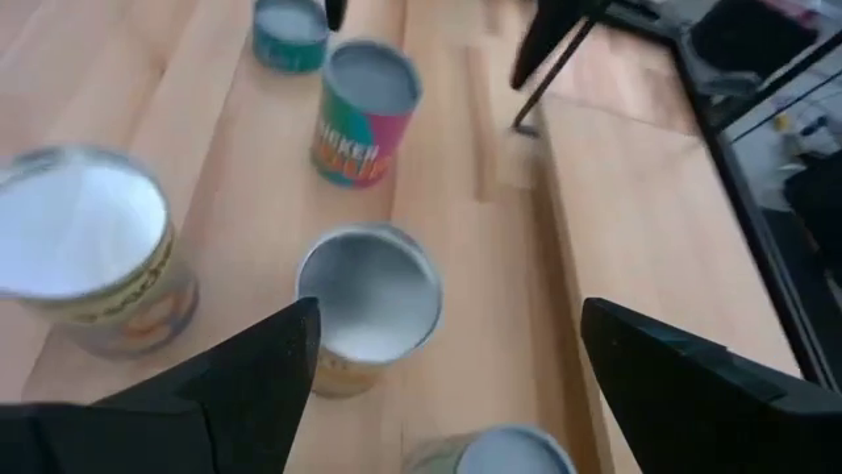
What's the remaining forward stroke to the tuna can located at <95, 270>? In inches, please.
about 2 in
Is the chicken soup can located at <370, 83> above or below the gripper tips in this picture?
above
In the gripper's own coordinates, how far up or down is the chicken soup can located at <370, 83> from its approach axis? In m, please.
up: 0.05 m
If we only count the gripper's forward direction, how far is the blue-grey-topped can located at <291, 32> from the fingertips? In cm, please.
about 29 cm
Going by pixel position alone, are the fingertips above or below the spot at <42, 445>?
above
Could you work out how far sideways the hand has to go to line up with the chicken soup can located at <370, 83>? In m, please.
left: 0.04 m
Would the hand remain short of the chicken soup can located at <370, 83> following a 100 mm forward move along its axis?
yep
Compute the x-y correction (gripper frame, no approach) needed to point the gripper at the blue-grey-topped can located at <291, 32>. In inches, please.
left: 4 in, up: 4 in
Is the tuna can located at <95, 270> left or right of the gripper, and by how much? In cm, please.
left: 13 cm
